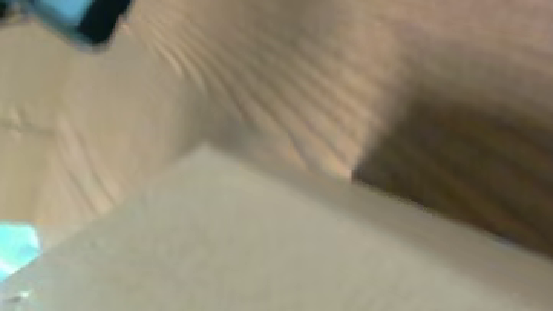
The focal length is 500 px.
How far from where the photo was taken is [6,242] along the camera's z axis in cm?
97.0

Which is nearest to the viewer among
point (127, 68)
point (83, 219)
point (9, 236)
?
point (127, 68)

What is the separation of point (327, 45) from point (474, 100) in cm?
11.5

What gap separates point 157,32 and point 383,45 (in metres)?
0.337

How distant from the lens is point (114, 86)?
65.0cm

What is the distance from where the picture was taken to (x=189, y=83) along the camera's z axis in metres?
0.478

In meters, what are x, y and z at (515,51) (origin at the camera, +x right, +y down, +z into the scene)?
(0.104, -0.045, 0.232)

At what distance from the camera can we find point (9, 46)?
2.649ft

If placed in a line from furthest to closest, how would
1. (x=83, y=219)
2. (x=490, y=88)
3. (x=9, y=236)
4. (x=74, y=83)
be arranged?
1. (x=9, y=236)
2. (x=74, y=83)
3. (x=83, y=219)
4. (x=490, y=88)

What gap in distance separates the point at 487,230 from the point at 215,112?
261mm

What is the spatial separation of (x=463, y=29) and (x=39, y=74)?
772 mm

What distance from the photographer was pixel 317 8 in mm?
346

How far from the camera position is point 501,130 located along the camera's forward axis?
0.230 metres

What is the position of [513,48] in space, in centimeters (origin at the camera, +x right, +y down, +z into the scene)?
(10.4, -4.7, 23.3)

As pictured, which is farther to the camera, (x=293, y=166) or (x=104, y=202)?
(x=104, y=202)

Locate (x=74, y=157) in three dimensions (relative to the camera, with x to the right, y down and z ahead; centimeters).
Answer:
(-32.0, 0.2, 76.4)

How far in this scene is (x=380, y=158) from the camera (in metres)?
0.280

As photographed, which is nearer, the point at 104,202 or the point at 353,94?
the point at 353,94

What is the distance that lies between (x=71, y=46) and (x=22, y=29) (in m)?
0.081

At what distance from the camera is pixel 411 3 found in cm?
28.3

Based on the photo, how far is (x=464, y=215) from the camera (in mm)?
236

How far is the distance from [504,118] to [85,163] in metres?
0.619

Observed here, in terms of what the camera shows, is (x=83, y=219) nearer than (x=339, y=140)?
No
